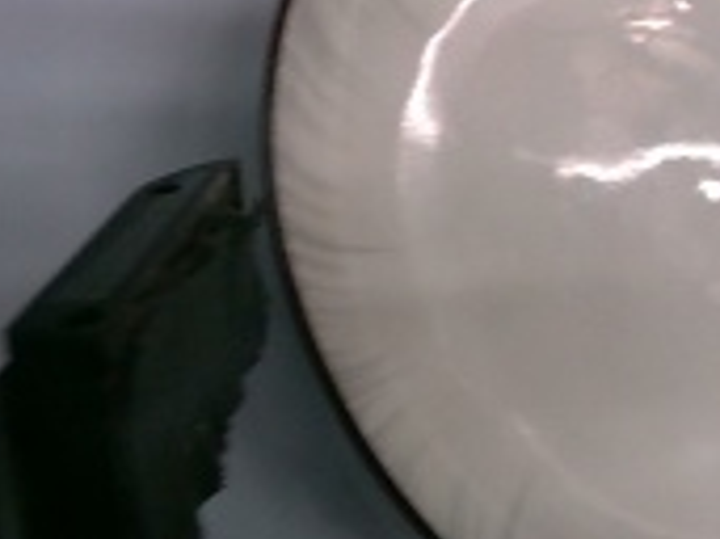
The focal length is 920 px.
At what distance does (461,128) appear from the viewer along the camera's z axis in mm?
176

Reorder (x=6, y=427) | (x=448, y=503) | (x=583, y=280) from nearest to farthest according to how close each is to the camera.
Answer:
(x=6, y=427)
(x=448, y=503)
(x=583, y=280)

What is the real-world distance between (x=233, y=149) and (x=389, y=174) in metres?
0.029

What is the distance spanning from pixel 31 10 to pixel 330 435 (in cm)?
9.1

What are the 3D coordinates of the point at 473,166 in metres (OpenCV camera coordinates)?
(0.022, -0.020, 0.175)

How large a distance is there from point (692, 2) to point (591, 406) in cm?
9.5

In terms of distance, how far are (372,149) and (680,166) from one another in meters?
0.067

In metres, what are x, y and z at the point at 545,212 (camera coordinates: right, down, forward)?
(0.037, -0.011, 0.176)

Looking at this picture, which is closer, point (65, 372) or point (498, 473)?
point (65, 372)

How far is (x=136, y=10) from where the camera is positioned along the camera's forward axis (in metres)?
0.169

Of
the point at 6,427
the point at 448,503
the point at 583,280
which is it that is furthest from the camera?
the point at 583,280

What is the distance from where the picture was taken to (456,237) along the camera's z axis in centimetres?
17.1

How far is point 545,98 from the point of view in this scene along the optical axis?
0.600ft

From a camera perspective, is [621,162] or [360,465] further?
[621,162]

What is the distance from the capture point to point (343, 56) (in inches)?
6.47

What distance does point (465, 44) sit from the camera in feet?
0.591

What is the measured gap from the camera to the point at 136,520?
7.1 cm

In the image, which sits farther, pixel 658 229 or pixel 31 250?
pixel 658 229

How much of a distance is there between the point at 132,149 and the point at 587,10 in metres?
0.099

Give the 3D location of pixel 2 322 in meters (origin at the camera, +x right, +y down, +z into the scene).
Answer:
(-0.056, 0.008, 0.150)

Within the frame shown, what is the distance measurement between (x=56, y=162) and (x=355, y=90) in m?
0.053

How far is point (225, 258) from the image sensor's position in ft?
0.283

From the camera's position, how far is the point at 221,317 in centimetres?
8.7
